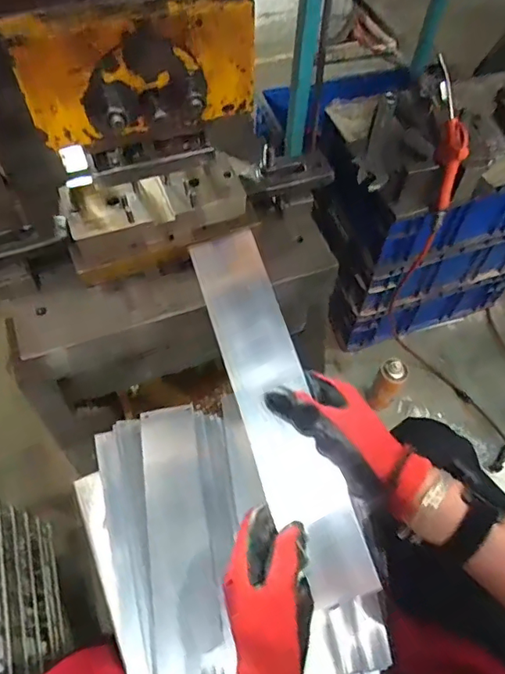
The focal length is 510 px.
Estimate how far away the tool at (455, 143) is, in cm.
84.0
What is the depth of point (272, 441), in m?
0.434
